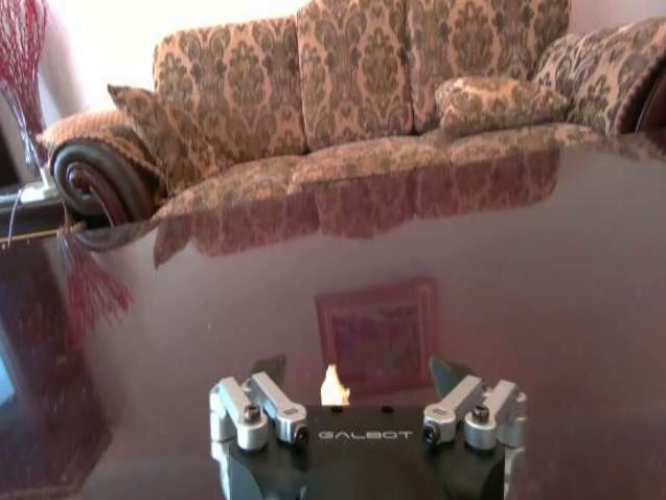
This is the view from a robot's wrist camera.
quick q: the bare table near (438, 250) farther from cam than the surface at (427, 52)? No.
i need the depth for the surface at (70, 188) 4.0 ft.
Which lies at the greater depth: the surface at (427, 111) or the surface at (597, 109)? The surface at (427, 111).
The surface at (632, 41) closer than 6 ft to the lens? Yes.
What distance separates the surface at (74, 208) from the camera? 4.2 ft.
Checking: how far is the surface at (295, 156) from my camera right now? 5.4 ft.
